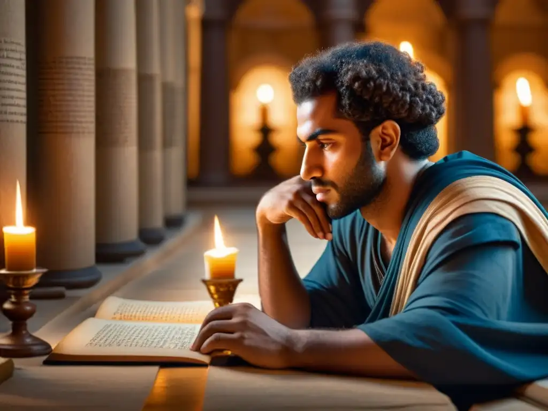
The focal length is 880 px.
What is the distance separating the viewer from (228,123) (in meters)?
16.3

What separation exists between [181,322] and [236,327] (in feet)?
3.67

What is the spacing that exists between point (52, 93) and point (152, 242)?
3.39 meters

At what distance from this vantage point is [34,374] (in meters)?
2.83

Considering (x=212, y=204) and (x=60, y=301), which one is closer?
(x=60, y=301)

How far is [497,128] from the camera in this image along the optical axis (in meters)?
18.7

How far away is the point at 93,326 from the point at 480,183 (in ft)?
5.02

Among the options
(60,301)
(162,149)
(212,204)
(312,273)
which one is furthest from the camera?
(212,204)

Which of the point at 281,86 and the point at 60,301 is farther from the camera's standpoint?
the point at 281,86

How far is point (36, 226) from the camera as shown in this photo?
5.89 m

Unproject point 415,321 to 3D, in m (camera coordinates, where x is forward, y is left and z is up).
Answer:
(2.55, -0.41, -0.33)

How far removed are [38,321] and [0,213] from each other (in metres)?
0.73

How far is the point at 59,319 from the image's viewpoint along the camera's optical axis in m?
4.74

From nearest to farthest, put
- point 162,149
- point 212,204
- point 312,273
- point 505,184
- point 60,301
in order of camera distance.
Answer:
point 505,184
point 312,273
point 60,301
point 162,149
point 212,204

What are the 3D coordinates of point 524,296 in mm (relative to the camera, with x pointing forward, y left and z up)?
(2848, -809, -295)

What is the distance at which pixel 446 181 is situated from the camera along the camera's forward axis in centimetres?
298

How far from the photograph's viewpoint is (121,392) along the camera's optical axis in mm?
2621

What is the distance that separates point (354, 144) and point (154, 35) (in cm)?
640

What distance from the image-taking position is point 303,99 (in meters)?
3.05

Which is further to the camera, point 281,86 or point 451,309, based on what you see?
point 281,86

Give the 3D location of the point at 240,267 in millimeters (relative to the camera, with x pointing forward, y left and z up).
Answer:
(7582, 288, -531)

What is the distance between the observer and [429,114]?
310 centimetres

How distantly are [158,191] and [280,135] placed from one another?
984 centimetres
